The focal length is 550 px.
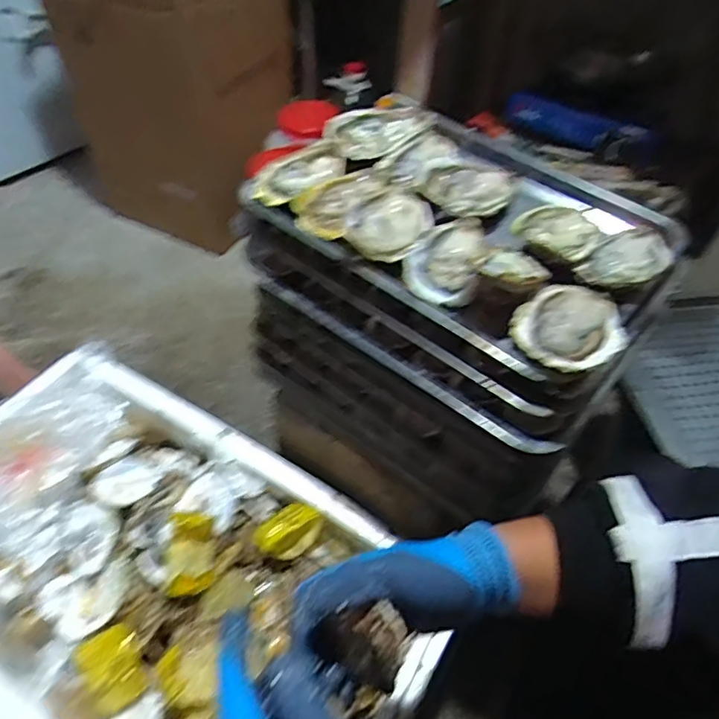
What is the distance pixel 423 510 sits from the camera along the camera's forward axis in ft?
2.111

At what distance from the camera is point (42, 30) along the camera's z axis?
4.530 ft

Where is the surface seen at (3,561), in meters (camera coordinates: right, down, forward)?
(-0.446, 0.253, 0.690)

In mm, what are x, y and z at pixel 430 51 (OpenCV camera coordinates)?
(184, -799, 1431)

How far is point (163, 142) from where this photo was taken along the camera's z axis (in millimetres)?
1293

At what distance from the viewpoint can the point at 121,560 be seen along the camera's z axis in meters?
0.640

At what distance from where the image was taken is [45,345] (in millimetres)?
1194

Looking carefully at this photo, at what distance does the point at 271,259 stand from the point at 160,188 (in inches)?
35.00

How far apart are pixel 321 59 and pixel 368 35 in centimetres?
14.2

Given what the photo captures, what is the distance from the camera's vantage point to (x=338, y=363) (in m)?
0.615

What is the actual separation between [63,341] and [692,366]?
1223 mm

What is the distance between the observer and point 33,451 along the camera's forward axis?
28.88 inches

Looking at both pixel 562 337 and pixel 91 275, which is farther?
pixel 91 275

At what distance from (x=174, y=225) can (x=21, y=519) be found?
95.1 centimetres

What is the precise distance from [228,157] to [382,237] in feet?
3.123

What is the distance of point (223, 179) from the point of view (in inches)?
53.73

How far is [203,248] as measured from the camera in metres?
1.470

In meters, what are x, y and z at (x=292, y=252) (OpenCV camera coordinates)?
(-0.068, -0.108, 0.559)

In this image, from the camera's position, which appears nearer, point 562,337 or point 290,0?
point 562,337

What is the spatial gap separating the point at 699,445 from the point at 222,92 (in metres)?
1.158

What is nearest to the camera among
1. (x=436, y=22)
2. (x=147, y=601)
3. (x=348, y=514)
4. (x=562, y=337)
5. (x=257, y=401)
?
(x=562, y=337)

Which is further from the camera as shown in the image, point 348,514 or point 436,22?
point 436,22

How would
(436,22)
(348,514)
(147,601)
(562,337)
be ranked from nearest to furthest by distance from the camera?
(562,337)
(147,601)
(348,514)
(436,22)
